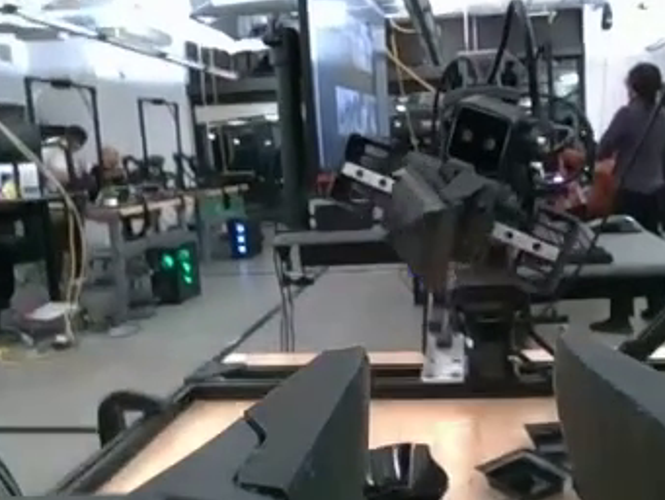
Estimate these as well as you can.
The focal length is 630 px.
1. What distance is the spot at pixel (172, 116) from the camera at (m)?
6.11
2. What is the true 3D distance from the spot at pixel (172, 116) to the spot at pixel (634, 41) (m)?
4.18
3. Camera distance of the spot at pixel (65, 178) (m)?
5.12
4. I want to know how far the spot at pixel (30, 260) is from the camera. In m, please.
4.94
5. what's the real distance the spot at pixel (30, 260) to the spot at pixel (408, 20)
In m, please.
3.51
